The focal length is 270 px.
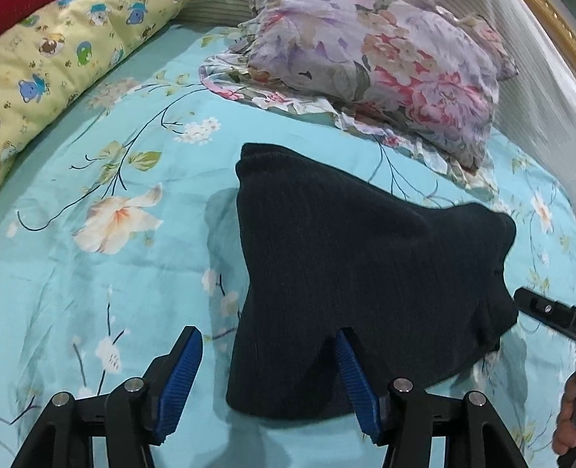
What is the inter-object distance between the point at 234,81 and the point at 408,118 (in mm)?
219

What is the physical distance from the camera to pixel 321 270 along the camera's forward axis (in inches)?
5.47

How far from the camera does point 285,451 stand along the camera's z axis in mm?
129

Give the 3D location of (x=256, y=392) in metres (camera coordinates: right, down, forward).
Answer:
(-0.015, 0.080, 0.119)

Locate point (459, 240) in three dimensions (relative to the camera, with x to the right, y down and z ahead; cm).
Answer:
(11.6, 0.2, 15.6)

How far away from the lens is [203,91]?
0.888ft

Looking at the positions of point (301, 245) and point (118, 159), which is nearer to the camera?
point (301, 245)

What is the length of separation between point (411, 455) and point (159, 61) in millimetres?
417

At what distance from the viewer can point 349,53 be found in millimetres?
254

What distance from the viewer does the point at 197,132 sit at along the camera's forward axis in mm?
235

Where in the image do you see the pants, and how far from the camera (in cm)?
[361,282], 14.4 cm

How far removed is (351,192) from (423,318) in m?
0.087

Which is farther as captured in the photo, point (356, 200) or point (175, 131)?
point (175, 131)

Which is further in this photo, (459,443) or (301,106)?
(301,106)

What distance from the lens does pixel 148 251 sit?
0.170 meters

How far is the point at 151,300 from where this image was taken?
15.5 cm

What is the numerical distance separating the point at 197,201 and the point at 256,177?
0.228 ft

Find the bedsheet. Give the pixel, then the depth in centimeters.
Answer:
(107, 300), 14.4 centimeters

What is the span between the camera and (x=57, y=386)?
102 millimetres
